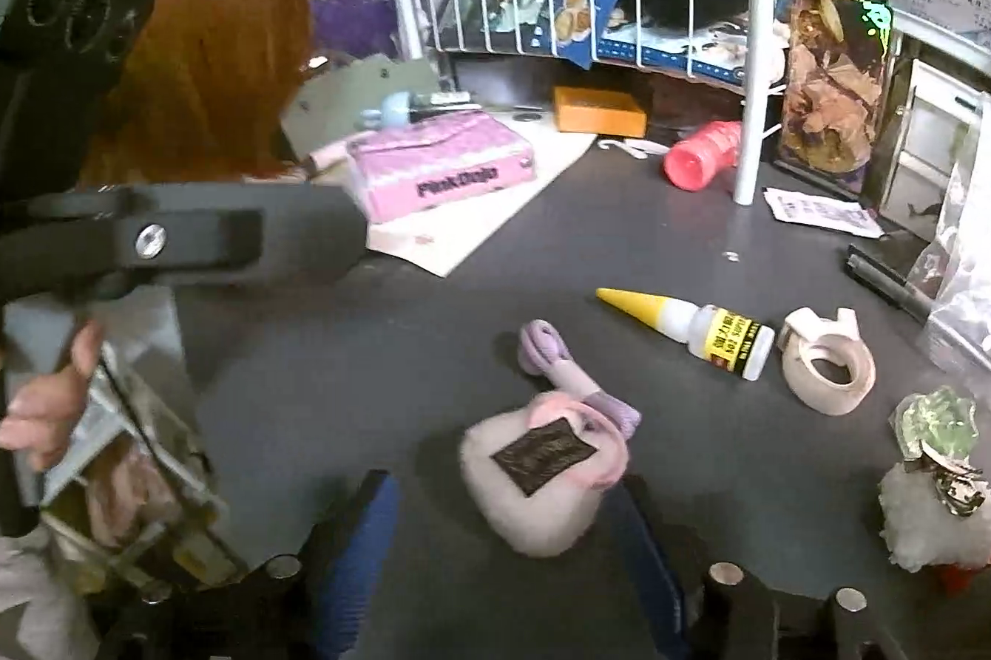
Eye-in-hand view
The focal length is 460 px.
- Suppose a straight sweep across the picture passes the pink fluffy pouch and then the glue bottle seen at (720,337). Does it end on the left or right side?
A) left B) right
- B) right
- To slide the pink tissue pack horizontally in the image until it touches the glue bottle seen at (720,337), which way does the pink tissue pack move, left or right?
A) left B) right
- B) right
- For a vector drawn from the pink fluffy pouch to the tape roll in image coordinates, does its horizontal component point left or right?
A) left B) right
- B) right
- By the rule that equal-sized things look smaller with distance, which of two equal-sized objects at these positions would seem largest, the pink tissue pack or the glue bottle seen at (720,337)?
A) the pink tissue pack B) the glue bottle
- B) the glue bottle
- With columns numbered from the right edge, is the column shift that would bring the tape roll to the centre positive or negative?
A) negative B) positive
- B) positive
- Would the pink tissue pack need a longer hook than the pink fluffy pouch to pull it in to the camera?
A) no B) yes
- B) yes
